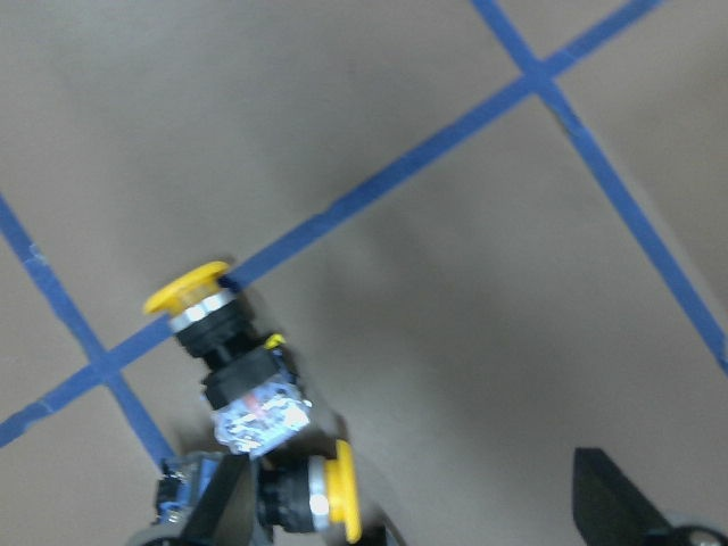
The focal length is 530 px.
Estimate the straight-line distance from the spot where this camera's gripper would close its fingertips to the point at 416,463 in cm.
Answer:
8.7

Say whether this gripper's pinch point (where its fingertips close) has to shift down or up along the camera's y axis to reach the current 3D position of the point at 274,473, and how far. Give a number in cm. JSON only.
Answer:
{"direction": "down", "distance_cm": 2.4}

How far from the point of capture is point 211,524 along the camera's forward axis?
11.1 cm

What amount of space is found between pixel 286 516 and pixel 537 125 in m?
0.203

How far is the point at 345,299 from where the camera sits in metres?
0.243

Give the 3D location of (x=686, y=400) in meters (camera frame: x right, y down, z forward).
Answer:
(0.149, 0.059, 0.245)

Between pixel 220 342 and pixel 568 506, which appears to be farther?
pixel 568 506

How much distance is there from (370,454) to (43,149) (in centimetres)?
20.5

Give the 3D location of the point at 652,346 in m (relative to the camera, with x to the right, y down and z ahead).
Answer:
(0.133, 0.033, 0.245)

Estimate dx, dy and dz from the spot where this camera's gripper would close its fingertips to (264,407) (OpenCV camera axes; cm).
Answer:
(-5.3, -0.4, 5.1)

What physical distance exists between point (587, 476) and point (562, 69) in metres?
0.190

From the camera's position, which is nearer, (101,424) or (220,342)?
(220,342)

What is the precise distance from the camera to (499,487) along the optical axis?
0.793ft

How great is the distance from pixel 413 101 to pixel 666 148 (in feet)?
0.398

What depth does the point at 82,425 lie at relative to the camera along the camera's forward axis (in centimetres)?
23.9

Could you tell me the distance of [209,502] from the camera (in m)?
0.119

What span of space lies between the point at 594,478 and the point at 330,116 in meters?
0.184

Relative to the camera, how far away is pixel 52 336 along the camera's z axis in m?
0.240

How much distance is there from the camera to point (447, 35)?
24.8cm

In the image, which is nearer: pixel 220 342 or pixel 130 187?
pixel 220 342

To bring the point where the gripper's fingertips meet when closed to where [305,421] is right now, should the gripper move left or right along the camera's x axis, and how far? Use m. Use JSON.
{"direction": "left", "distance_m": 0.037}

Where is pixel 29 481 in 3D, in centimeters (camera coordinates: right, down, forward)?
(-15.3, 9.4, 23.8)

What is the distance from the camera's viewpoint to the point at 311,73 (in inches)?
9.67

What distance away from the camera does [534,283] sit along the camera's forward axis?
245 millimetres

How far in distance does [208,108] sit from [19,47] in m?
0.092
